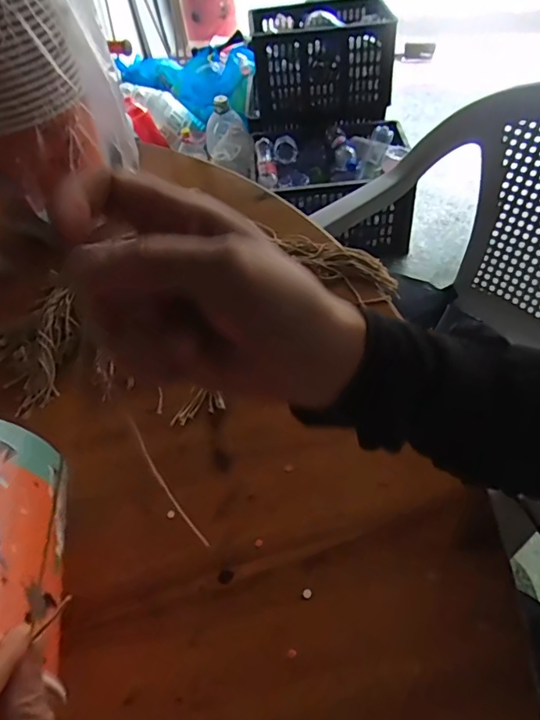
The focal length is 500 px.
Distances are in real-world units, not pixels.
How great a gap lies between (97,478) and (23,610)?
0.142m

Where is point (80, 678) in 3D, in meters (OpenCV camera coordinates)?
(-0.116, 0.195, 0.322)

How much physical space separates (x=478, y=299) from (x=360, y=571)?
29.03 inches

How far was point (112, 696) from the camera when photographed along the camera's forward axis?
315mm

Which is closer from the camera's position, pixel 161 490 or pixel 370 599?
pixel 370 599

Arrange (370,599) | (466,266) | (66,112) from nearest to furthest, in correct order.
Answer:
(370,599) < (66,112) < (466,266)

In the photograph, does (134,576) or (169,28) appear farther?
(169,28)

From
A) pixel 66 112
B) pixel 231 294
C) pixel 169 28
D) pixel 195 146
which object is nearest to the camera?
pixel 231 294

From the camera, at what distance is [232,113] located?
1703mm

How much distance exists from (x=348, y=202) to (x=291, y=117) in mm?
910

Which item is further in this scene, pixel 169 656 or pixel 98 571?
pixel 98 571

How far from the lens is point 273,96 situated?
5.094 feet

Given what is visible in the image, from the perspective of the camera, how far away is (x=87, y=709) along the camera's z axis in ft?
1.024

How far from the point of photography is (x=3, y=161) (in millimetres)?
498

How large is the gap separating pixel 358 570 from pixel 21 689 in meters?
0.207

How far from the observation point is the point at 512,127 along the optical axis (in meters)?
0.785

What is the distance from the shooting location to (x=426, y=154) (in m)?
0.921

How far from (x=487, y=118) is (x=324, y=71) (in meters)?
0.879

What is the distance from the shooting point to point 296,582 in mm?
343

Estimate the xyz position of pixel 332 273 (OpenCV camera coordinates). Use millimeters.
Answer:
(64, -89, 511)

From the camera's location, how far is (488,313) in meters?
0.937

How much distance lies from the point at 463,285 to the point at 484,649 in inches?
29.99

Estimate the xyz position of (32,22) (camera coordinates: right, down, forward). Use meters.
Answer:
(-0.210, -0.300, 0.439)
